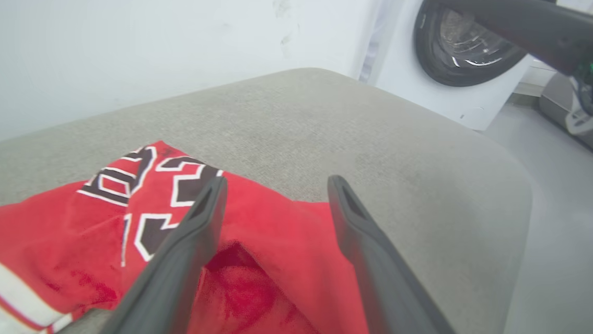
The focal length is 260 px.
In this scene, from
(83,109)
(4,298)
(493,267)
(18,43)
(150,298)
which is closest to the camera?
(150,298)

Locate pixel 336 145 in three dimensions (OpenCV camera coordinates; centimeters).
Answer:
(5.3, -3.0, 34.4)

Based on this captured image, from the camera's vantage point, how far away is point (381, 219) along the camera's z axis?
260 mm

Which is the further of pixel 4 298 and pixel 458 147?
pixel 458 147

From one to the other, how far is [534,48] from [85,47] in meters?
0.58

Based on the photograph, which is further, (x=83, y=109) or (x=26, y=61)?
(x=83, y=109)

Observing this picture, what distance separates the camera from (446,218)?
282mm

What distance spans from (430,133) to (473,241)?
0.22 m

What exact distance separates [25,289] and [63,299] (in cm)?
2.5

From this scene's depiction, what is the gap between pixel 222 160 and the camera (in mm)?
284

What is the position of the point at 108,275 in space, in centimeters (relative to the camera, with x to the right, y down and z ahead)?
(-12.5, 7.3, 16.1)

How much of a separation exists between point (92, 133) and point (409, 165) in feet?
1.34

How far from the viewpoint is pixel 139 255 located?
0.15 meters

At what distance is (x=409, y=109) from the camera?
1.633 feet

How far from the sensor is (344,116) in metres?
0.42

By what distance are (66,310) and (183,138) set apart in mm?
204

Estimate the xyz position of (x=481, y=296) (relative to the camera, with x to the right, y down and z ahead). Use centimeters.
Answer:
(16.0, 11.2, 22.0)

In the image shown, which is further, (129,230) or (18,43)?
(18,43)

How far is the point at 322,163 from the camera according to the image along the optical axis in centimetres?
30.7

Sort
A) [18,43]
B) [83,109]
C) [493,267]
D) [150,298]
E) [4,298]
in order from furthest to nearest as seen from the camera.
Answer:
[83,109]
[18,43]
[493,267]
[4,298]
[150,298]

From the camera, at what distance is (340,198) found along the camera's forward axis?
0.09m

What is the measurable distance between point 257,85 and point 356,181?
0.30 m

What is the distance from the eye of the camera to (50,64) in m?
0.39
